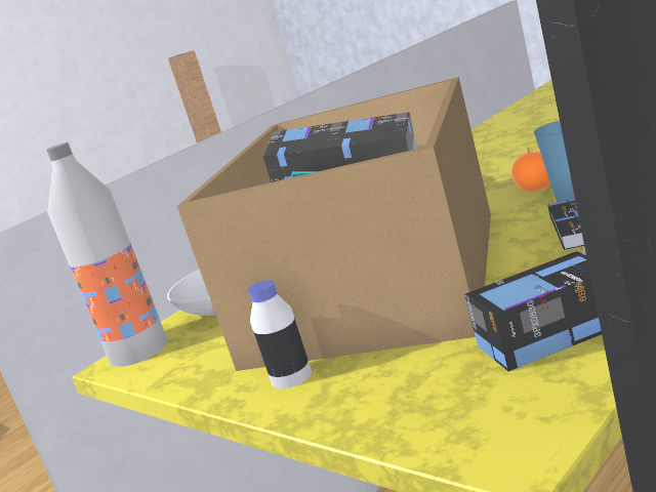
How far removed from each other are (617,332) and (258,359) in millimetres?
544

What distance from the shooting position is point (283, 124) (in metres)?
1.243

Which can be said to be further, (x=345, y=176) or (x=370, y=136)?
(x=370, y=136)

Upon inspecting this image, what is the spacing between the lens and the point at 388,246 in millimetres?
859

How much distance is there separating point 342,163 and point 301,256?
0.180 metres

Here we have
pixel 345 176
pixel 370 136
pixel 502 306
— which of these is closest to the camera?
pixel 502 306

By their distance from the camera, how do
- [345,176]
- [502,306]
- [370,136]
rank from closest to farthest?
[502,306]
[345,176]
[370,136]

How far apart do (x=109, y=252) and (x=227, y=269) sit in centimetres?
21.1

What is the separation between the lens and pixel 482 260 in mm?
1019

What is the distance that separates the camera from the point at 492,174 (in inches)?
56.35

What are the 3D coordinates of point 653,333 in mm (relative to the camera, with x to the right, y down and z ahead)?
(199, 54, 492)

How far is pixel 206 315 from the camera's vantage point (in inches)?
45.03

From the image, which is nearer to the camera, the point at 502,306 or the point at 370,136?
the point at 502,306

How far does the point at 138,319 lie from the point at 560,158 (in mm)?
641

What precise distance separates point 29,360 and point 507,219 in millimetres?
801

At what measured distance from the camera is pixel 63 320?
1318mm

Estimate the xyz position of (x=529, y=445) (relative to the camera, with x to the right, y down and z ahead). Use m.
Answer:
(0.170, 0.168, 0.673)

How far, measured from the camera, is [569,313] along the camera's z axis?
79.2cm

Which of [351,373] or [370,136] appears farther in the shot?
[370,136]

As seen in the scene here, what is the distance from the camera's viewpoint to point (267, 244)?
0.890 metres

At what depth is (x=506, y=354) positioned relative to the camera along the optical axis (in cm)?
78.5

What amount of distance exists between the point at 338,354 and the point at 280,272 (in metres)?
0.120

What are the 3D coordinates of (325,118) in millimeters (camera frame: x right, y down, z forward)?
(-4, -199, 1225)
